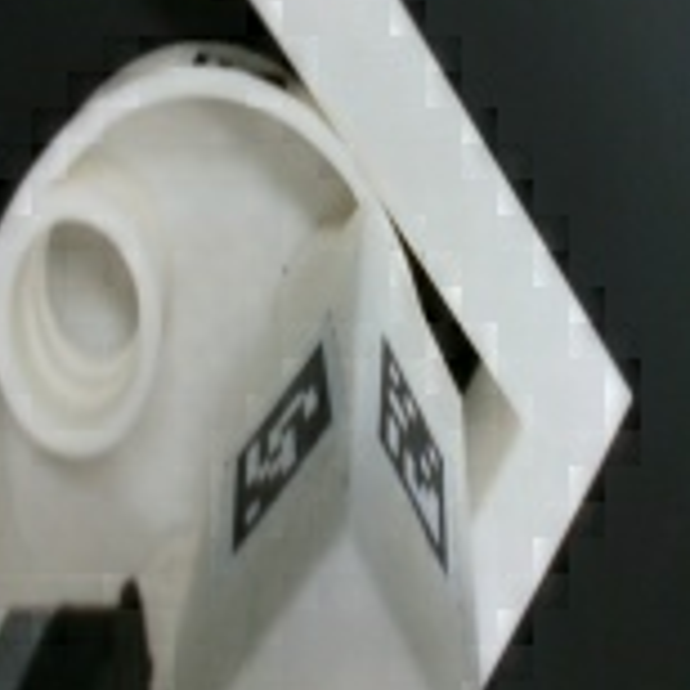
<question>how much farther is the surface at 20,517 compared to the surface at 280,11</question>
<answer>The gap is 30 mm.</answer>
<question>Not the pixel distance, the real one: how far is the surface at 557,329 from the surface at 513,539?</question>
<answer>31 mm</answer>
<question>How far apart are the surface at 82,262 and the surface at 176,418 in real space, point to point?</question>
<answer>Straight line: 30 mm.</answer>
<question>Compute the depth of the surface at 176,418 in camera coordinates.</question>
<answer>Its depth is about 175 mm.</answer>
<question>how far apart the surface at 96,42 and the surface at 20,517</question>
<answer>My estimate is 64 mm.</answer>
<question>Tell me the distance between the camera and the surface at 513,539.</question>
<answer>Maybe 169 mm.</answer>
<question>how far away is the surface at 82,262 from the camera in this shot</question>
<answer>About 166 mm.</answer>
<question>How far away does the surface at 557,329 sit from the point where this was shot?</question>
<answer>160 mm from the camera.</answer>
